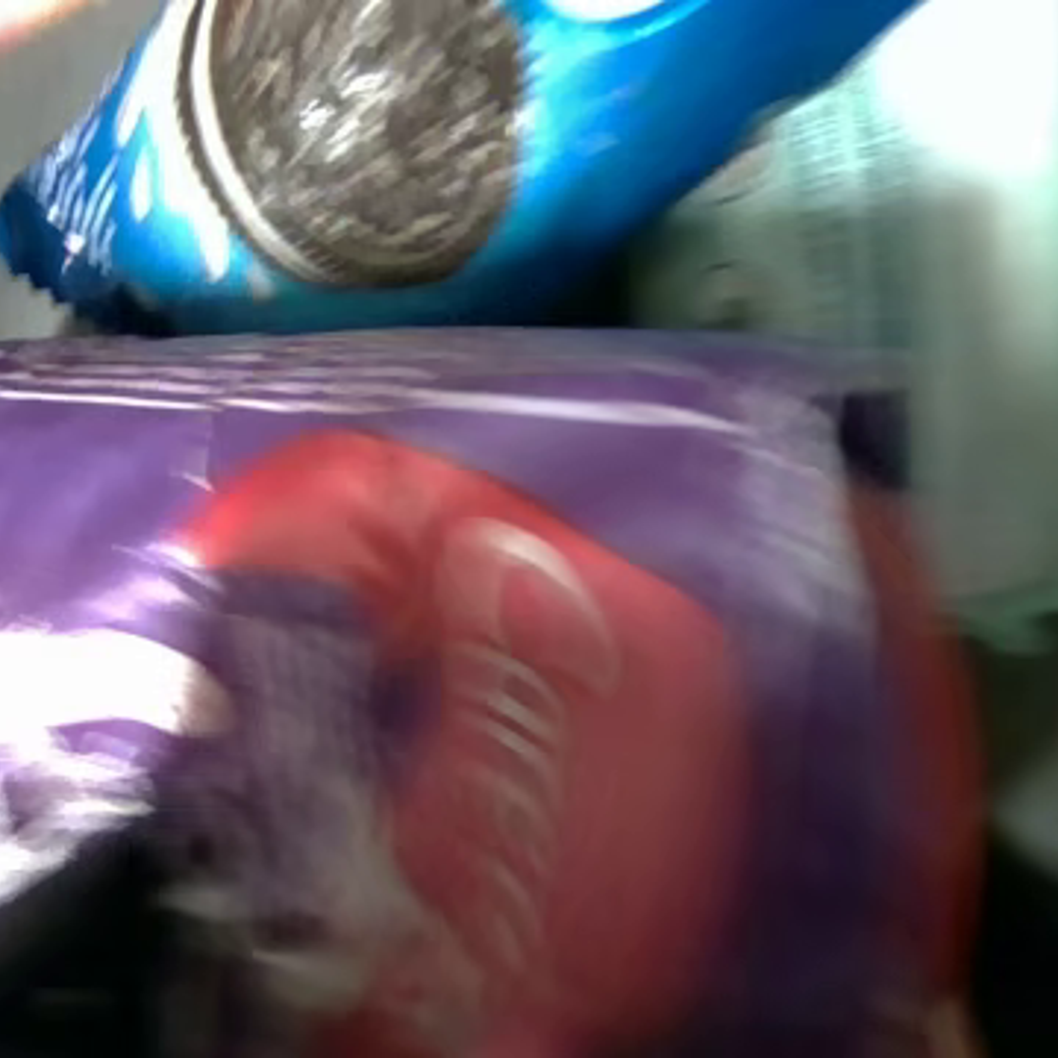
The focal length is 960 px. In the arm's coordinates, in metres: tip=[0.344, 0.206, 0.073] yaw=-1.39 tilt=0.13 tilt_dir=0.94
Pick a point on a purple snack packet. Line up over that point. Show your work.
Purple snack packet: at (389, 612)
Where the gripper would land: (566, 641)
Offset right in the picture ≈ -0.010 m
Offset up in the picture ≈ 0.034 m
Picture right, in the arm's axes = (cos(yaw), sin(yaw)) = (cos(-1.39), sin(-1.39)) = (0.180, -0.984)
Picture up, in the arm's axes = (-sin(yaw), cos(yaw)) = (0.984, 0.180)
Move = offset right × picture right + offset up × picture up = -0.010 × (0.180, -0.984) + 0.034 × (0.984, 0.180) = (0.032, 0.016) m
Target = tip + move = (0.344, 0.206) + (0.032, 0.016) = (0.376, 0.222) m
Length of the move = √(0.032² + 0.016²) = 0.036 m
Already lined up (within 0.02 m)? 0.036 ≥ 0.02, so no
